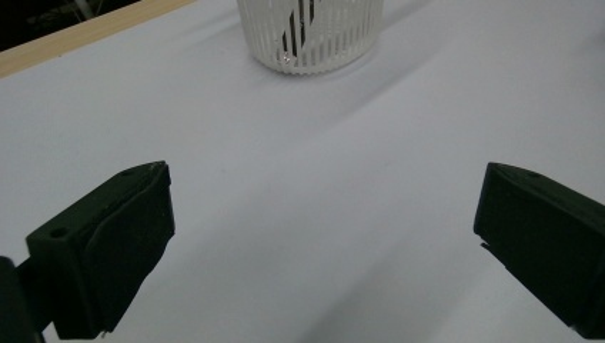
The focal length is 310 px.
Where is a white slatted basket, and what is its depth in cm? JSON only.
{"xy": [307, 35], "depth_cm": 23.1}
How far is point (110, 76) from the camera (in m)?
0.276
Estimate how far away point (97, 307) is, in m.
0.061
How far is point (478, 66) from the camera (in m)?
0.268
